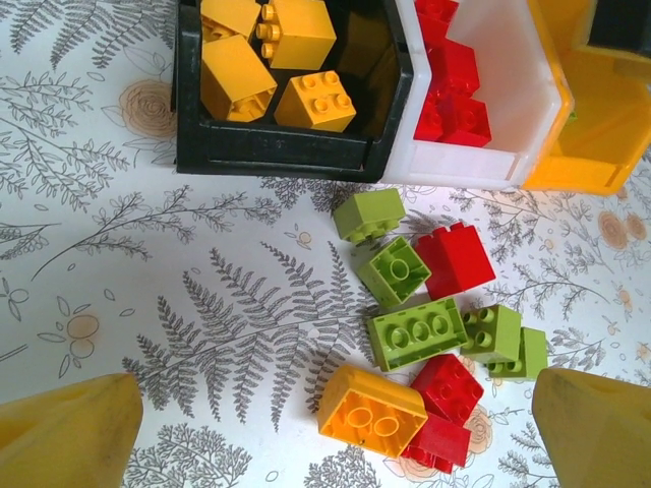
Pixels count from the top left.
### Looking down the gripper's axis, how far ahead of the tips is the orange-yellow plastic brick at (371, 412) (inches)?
Approx. 3.0 inches.

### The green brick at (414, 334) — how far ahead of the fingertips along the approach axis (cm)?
Approx. 12.4 centimeters.

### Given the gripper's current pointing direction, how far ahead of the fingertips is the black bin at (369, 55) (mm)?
Approx. 195 millimeters.

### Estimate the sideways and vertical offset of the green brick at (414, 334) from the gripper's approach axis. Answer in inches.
Right: 2.0 inches / down: 3.3 inches.

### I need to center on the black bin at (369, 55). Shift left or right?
Right.

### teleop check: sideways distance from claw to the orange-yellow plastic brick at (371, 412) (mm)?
Right: 20 millimeters.

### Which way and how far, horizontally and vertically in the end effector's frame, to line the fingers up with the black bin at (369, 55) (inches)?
Right: 0.9 inches / up: 2.8 inches.

